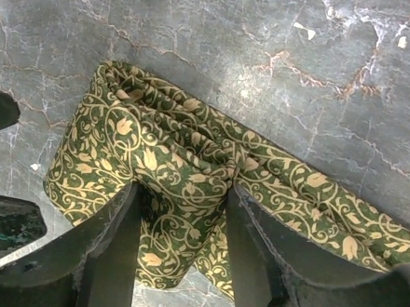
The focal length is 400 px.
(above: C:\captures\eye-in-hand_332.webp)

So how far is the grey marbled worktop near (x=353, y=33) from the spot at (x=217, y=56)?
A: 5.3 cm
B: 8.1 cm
A
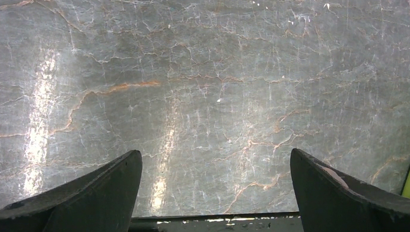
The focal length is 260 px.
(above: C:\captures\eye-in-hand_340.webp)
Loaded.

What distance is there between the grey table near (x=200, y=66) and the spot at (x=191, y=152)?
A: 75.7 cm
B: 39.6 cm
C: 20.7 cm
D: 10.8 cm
D
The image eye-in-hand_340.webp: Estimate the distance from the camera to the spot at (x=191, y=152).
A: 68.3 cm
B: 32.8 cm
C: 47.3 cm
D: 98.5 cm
B
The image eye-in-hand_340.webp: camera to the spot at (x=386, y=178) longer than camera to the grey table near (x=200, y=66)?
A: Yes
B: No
A
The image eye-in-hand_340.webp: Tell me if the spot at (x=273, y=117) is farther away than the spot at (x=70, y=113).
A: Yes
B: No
A
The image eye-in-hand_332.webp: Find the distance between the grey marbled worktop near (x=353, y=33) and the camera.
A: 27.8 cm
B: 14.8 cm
B
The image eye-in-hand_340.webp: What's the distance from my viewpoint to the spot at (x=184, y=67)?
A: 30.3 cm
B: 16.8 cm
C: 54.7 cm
A
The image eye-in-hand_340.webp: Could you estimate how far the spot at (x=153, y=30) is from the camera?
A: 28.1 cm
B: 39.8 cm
A
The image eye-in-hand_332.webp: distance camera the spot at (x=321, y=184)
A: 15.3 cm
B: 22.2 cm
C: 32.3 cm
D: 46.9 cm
A
